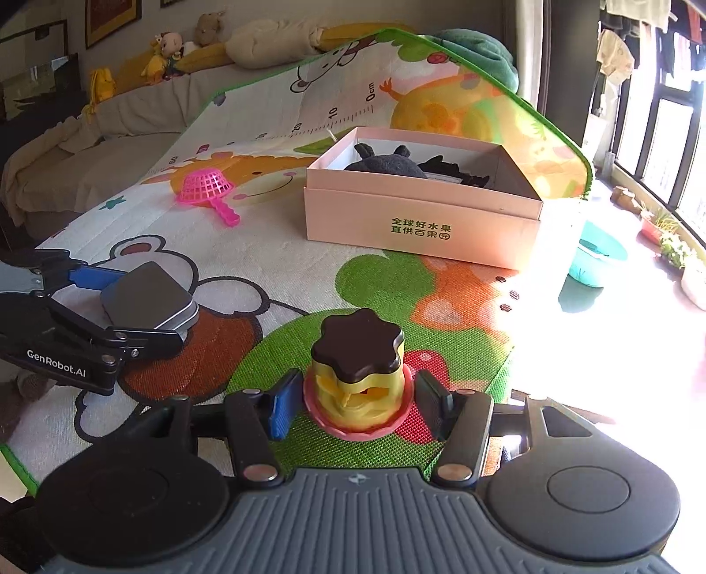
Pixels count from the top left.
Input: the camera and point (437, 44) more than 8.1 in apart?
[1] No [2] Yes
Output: [2]
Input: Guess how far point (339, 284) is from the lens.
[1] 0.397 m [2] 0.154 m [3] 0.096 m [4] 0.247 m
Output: [4]
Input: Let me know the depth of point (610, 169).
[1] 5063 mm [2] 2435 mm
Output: [2]
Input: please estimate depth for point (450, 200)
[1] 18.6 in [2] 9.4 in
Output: [2]
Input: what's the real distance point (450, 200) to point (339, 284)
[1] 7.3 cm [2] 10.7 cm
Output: [2]
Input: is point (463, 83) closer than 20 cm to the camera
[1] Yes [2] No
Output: [2]
